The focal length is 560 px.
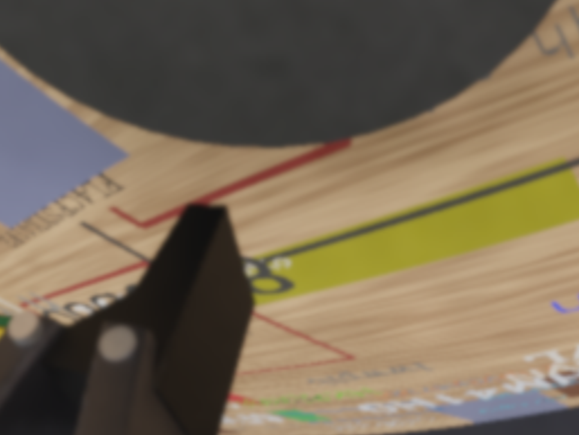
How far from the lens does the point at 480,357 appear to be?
21.5 cm

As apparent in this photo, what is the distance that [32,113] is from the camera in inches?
4.21

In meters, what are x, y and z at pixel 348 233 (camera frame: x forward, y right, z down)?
(0.133, 0.014, 0.004)

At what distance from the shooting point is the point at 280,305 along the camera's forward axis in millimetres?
178

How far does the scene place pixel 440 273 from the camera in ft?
0.48

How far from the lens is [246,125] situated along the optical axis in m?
0.10

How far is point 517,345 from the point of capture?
0.659 ft

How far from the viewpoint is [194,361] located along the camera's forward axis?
7.4 centimetres

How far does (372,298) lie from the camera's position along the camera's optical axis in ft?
0.55

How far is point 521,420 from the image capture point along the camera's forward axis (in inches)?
18.86
